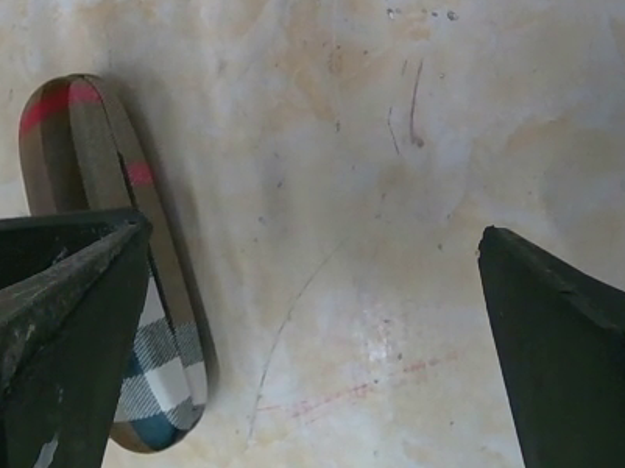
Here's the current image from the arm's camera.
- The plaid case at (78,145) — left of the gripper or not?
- yes
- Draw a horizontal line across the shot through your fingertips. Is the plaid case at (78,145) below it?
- no
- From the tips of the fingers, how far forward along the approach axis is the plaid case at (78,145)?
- 76 millimetres
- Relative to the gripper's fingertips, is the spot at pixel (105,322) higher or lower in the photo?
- lower
